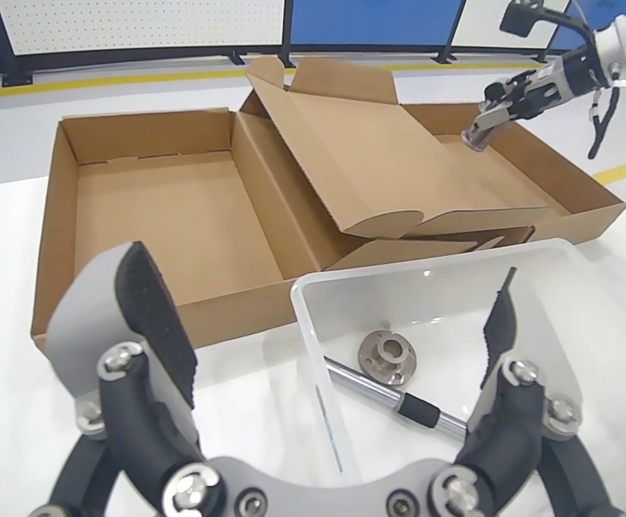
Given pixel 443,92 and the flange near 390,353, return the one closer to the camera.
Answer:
The flange near 390,353
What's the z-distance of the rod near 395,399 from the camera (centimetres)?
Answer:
32.6 centimetres
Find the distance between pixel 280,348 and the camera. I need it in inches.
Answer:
14.1 inches
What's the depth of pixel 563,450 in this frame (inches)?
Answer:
3.0 inches
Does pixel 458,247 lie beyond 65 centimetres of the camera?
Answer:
Nope
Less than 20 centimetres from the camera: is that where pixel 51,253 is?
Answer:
Nope
